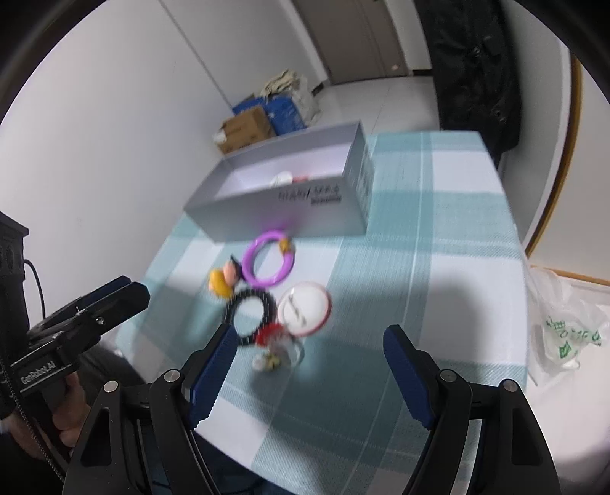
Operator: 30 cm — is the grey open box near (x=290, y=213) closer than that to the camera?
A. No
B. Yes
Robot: B.
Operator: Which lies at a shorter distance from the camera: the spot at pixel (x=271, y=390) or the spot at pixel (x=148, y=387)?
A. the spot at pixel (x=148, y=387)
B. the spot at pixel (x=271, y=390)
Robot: A.
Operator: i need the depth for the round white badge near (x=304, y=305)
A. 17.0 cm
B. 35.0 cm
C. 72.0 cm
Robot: A.
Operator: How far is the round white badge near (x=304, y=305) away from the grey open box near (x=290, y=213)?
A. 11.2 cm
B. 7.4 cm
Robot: B.
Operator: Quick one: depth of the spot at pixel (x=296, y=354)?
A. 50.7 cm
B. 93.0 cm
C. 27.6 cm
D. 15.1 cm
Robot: D.
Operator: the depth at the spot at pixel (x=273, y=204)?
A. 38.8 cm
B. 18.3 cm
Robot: B.
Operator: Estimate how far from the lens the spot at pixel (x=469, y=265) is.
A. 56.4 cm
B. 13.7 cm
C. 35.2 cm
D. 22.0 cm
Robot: B.
